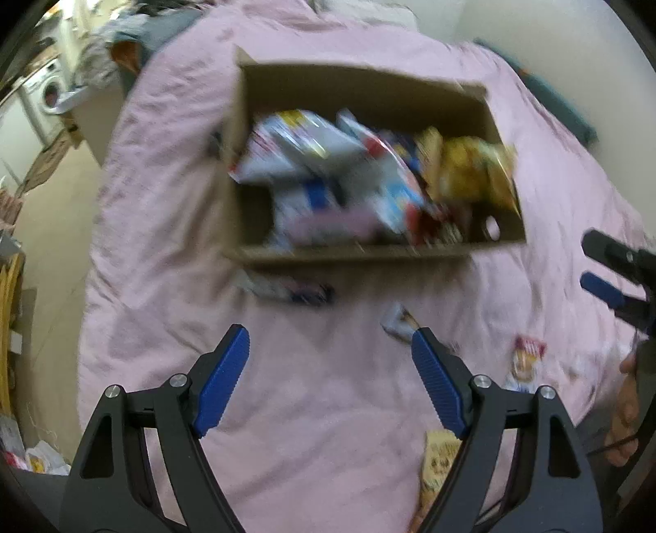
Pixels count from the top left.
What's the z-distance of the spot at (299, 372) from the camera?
About 20cm.
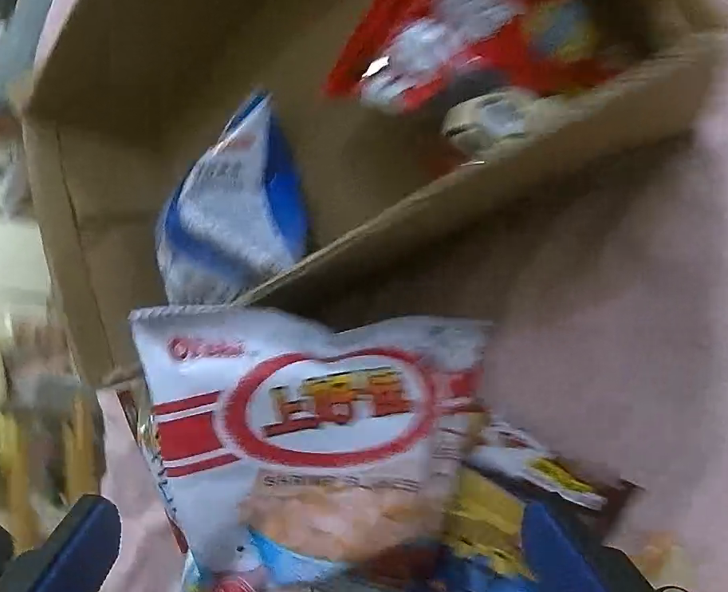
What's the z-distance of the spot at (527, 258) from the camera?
About 17cm.
